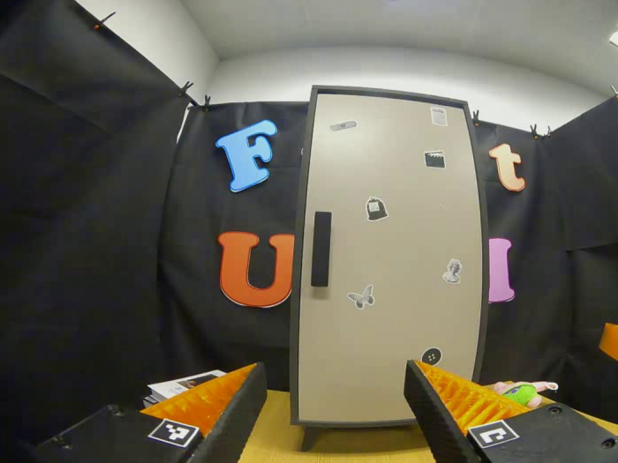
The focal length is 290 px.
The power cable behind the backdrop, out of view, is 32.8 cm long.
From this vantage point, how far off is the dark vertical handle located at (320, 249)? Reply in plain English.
About 48.7 centimetres.
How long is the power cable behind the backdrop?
32.8 cm
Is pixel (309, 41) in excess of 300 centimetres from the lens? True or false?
false
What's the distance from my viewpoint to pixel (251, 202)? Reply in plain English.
Somewhere near 103.7 centimetres.
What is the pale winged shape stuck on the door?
It is a picture of a butterfly.
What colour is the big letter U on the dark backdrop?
The letter U is orange-red.
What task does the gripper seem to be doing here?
It seems to be facing a small closed cabinet, perhaps about to open its door, though the photo doesn't make the task certain.
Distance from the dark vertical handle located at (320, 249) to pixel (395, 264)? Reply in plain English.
Estimated: 13.5 centimetres.
